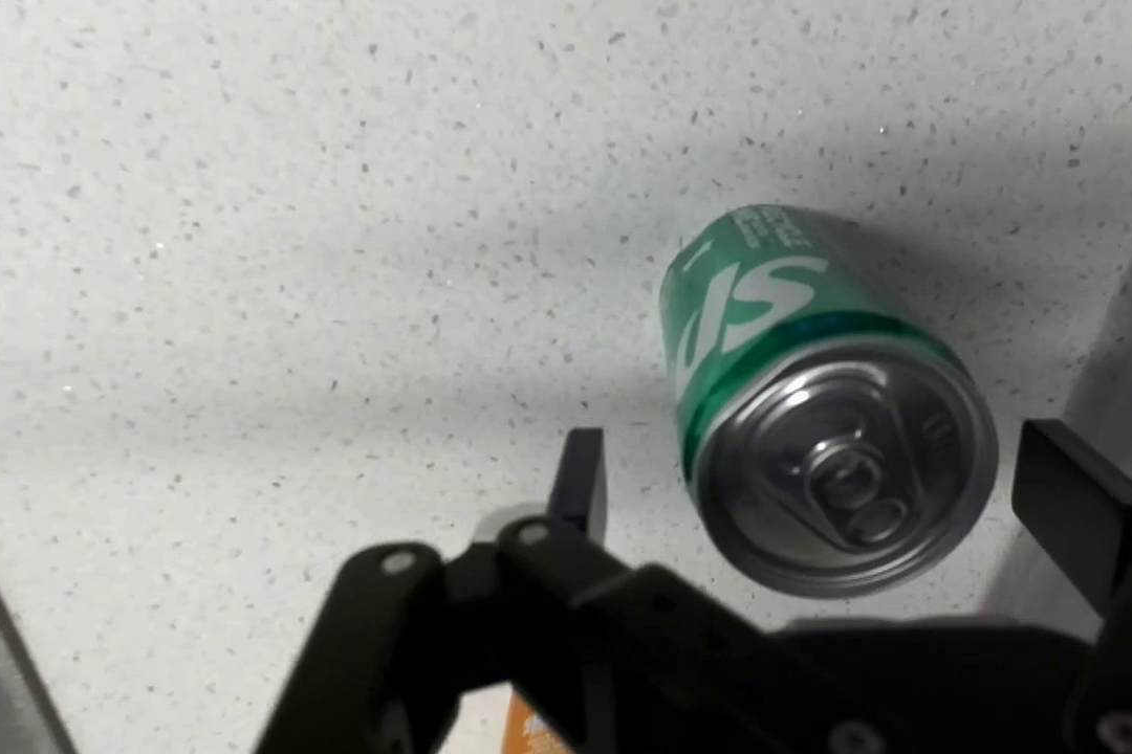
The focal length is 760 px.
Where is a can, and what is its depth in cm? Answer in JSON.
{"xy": [840, 453], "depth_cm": 13.1}
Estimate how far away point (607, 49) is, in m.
0.20
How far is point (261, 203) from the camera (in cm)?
21.6
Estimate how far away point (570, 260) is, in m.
0.23
